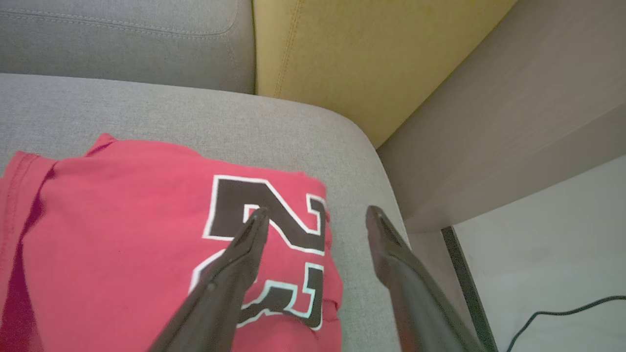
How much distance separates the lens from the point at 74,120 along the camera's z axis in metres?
0.21

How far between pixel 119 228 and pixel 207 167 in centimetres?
5.7

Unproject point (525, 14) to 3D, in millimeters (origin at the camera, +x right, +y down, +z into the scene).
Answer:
(297, -253, 316)

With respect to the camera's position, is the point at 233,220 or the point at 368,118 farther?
the point at 368,118

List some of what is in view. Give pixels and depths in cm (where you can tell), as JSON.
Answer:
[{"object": "light floor", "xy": [547, 244]}, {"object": "pale panel", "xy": [513, 121], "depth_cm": 34.4}]

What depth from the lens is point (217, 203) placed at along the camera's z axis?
0.461 ft

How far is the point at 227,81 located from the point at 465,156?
16.93 inches

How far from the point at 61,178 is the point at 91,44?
31.0cm

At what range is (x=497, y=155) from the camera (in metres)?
0.37

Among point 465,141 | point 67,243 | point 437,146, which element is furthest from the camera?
point 437,146

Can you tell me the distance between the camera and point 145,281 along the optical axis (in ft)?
0.36

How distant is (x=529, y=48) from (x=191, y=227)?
0.47m

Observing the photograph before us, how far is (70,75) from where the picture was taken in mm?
323

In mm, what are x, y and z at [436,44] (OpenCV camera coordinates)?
(166, -203, 318)

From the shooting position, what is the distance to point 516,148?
34.3 cm

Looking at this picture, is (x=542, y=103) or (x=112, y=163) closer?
(x=112, y=163)

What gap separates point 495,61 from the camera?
1.182 ft

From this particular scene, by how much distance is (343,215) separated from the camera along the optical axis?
252mm
